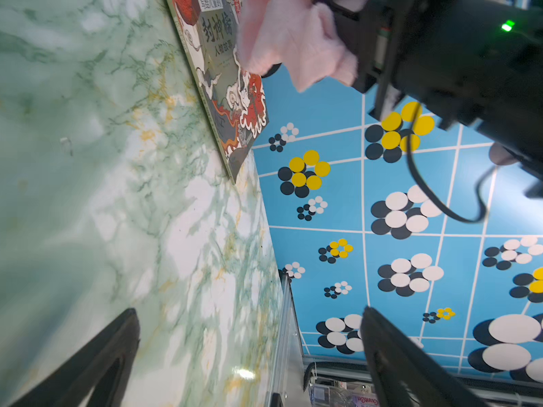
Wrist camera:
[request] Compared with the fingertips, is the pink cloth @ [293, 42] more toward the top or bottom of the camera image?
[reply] top
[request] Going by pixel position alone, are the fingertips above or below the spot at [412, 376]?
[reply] above
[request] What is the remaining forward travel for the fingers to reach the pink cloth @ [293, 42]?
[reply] 13.6 cm
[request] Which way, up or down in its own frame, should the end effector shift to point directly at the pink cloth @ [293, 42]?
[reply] up
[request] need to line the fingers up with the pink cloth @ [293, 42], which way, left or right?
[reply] right
